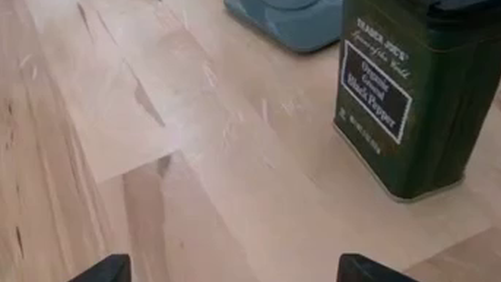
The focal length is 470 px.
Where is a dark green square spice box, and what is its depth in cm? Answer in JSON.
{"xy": [437, 2], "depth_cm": 13.4}
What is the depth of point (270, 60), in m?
0.265
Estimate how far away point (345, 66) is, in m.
0.188
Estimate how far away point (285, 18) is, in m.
0.279
